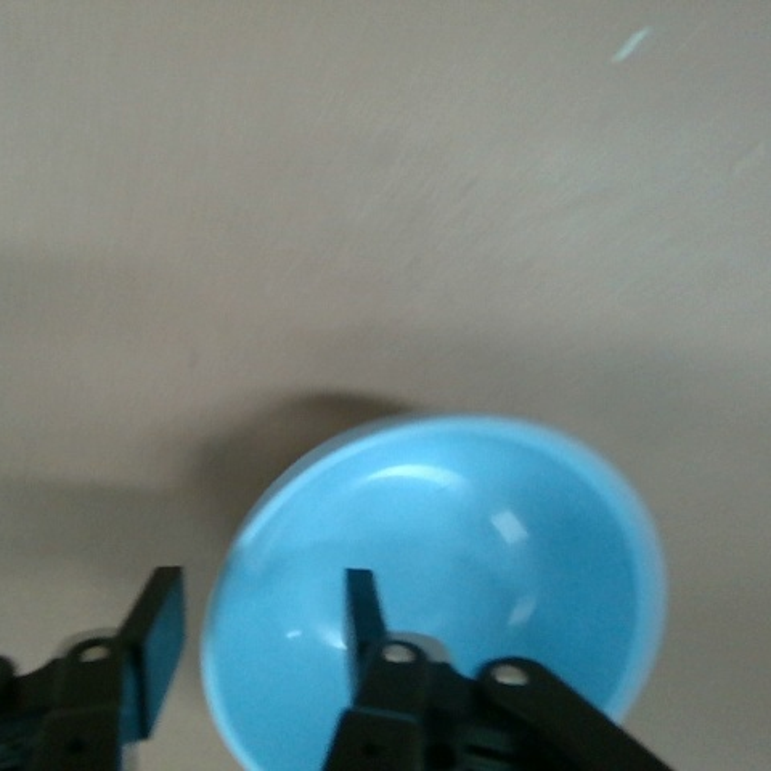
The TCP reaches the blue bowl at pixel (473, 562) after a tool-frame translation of 68 mm right, 2 mm up and 43 mm forward.
